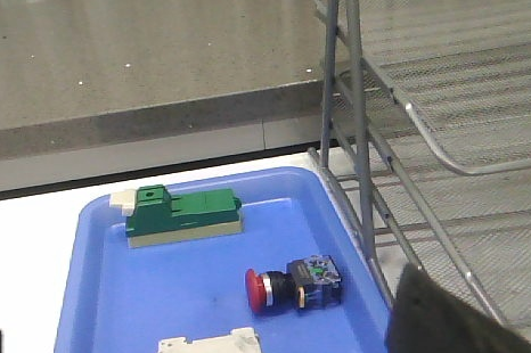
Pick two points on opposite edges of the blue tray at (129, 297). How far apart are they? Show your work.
Physical span ≈ 25.8 cm
Edges: (56, 344), (379, 292)
Apparent span = √((379 - 56)² + (344 - 292)²) = 327 px
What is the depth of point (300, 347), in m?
0.44
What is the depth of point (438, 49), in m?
0.52
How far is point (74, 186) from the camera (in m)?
0.71
